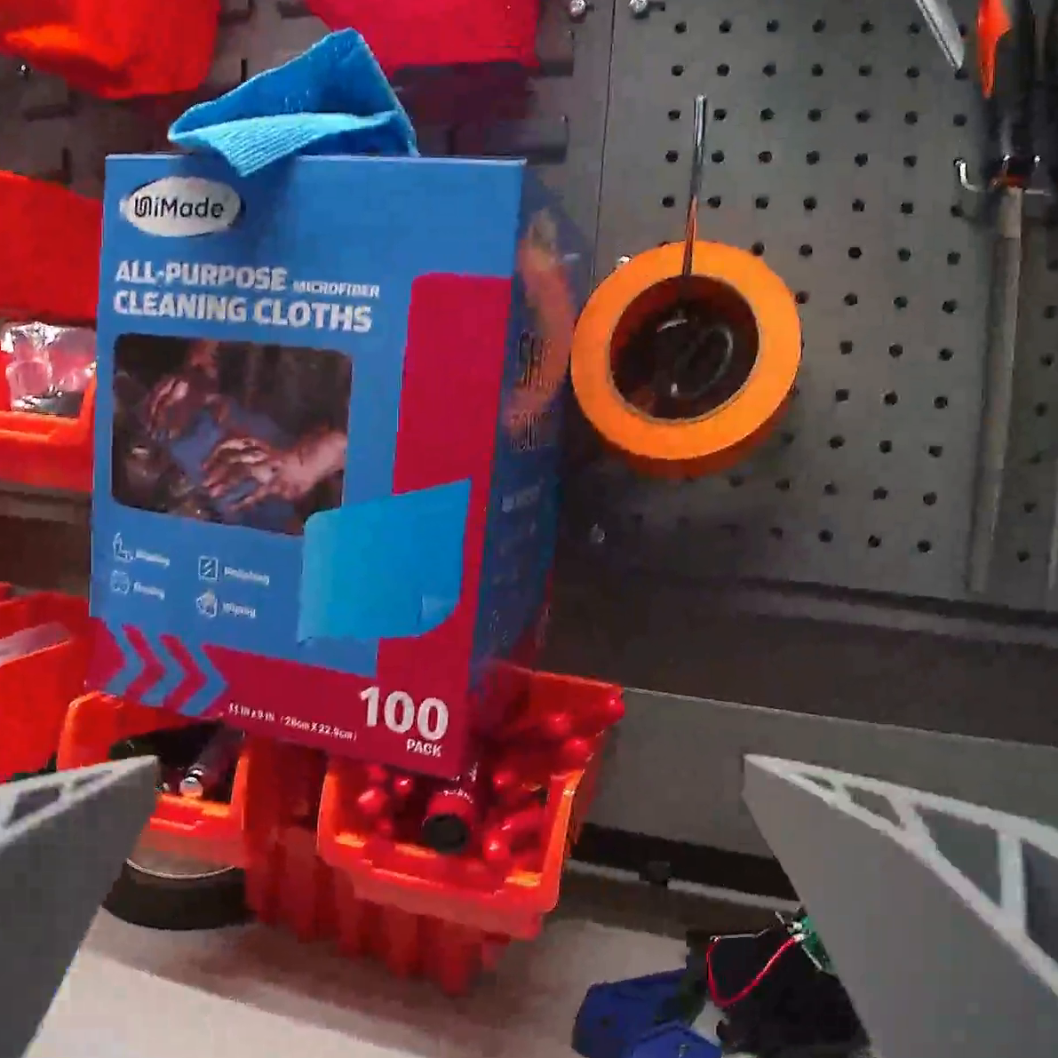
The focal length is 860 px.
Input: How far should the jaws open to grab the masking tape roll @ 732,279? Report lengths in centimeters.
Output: approximately 11.9 centimetres
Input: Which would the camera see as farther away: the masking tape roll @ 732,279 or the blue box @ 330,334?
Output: the masking tape roll
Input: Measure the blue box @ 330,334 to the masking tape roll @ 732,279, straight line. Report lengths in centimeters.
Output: approximately 21.7 centimetres
